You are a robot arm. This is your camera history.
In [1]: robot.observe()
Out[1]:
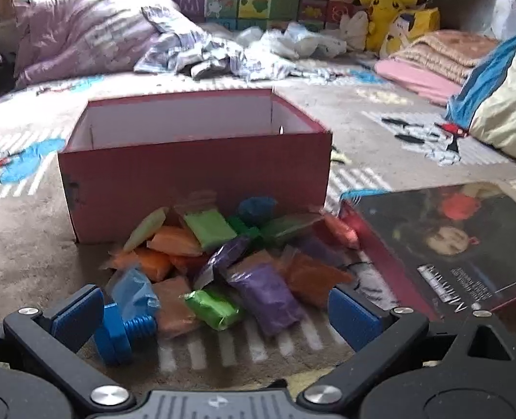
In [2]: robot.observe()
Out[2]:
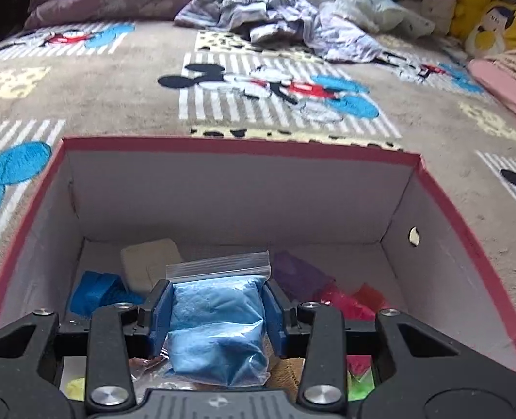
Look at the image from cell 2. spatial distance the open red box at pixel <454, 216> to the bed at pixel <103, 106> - 45.7 centimeters
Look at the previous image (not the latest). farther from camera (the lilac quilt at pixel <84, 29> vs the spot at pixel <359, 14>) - the spot at pixel <359, 14>
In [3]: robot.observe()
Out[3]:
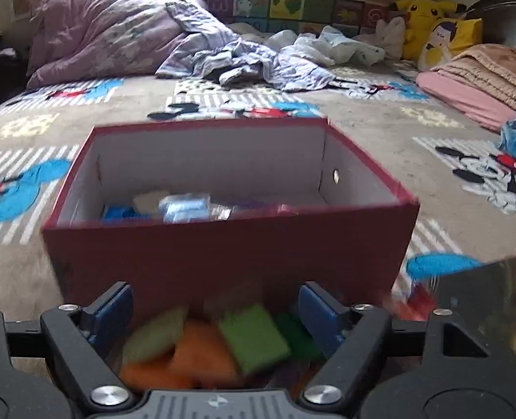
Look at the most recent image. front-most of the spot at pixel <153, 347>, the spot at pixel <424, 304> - the spot at pixel <153, 347>
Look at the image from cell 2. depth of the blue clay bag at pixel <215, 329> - 12.6 centimeters
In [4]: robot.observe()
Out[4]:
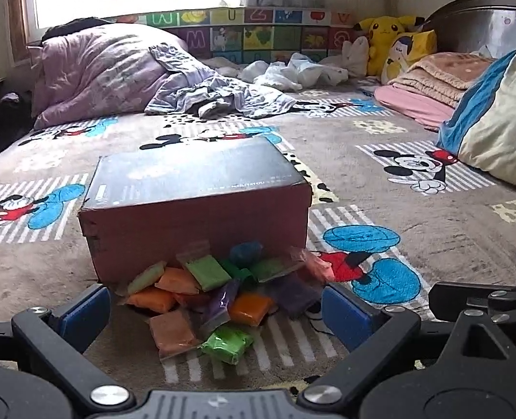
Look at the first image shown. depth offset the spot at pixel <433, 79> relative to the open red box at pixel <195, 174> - 69.7 centimeters
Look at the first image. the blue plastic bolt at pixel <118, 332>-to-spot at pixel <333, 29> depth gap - 154.7 centimeters
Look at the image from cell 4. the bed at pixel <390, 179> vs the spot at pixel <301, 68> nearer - the bed at pixel <390, 179>
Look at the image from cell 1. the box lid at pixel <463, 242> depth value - 34.8 centimeters
